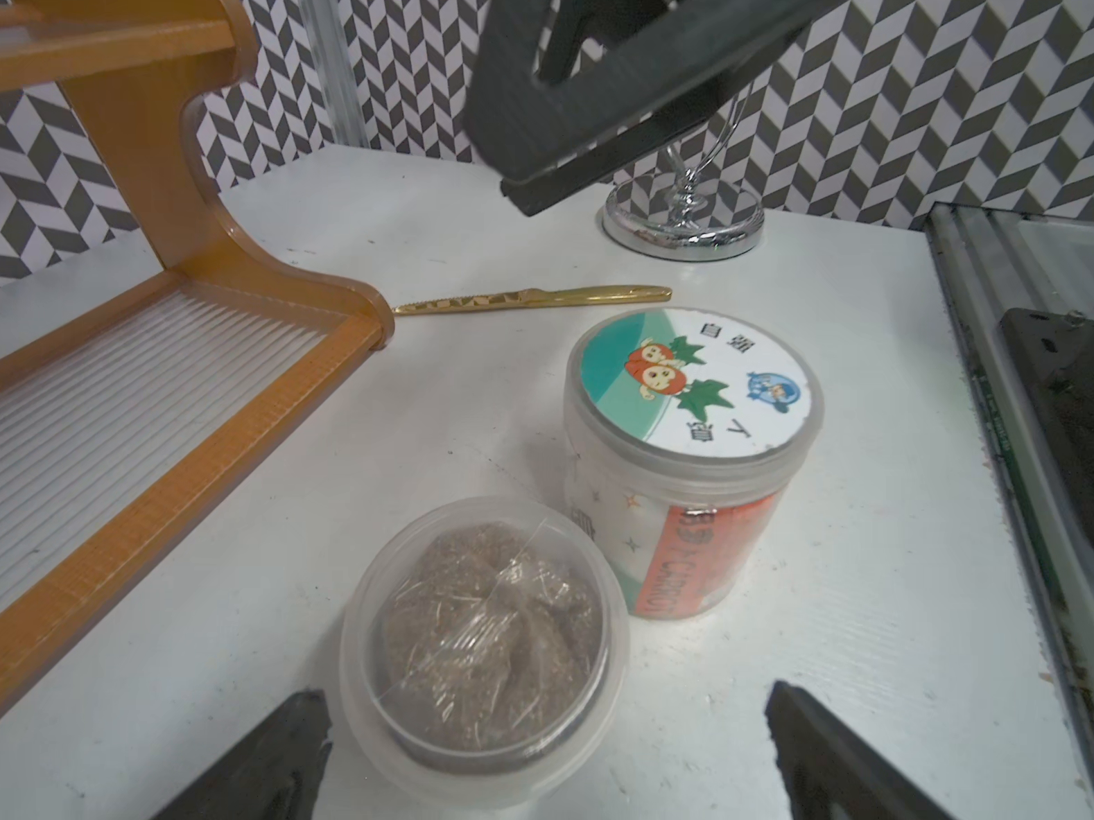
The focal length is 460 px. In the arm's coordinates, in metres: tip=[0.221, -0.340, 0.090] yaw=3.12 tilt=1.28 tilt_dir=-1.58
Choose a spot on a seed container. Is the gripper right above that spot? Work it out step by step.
Seed container: pixel (484, 642)
Where the gripper would land: (519, 728)
Gap right in the picture ≈ -0.009 m
Gap up in the picture ≈ 0.018 m
Picture right, in the arm's axes = (cos(yaw), sin(yaw)) = (cos(3.12), sin(3.12)) = (-1.000, 0.022)
Picture up, in the arm's axes = (-sin(yaw), cos(yaw)) = (-0.022, -1.000)
Move = gap right × picture right + gap up × picture up = -0.009 × (-1.000, 0.022) + 0.018 × (-0.022, -1.000) = (0.009, -0.018) m
New position = tip + move = (0.221, -0.340) + (0.009, -0.018) = (0.230, -0.358) m
Distance to move = √(0.009² + (-0.018)²) = 0.02012 m
Lined up (within 0.02 m)? 0.02012 ≥ 0.02, so no
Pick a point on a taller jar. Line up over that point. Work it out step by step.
Taller jar: pixel (690, 451)
Where the gripper would land: (519, 728)
Gap right in the picture ≈ 0.052 m
Gap up in the picture ≈ 0.061 m
Picture right, in the arm's axes = (cos(yaw), sin(yaw)) = (cos(3.12), sin(3.12)) = (-1.000, 0.022)
Picture up, in the arm's axes = (-sin(yaw), cos(yaw)) = (-0.022, -1.000)
Move = gap right × picture right + gap up × picture up = 0.052 × (-1.000, 0.022) + 0.061 × (-0.022, -1.000) = (-0.053, -0.060) m
New position = tip + move = (0.221, -0.340) + (-0.053, -0.060) = (0.168, -0.400) m
Distance to move = √((-0.053)² + (-0.060)²) = 0.080 m
Lined up already (within 0.02 m)? 0.080 ≥ 0.02, so no
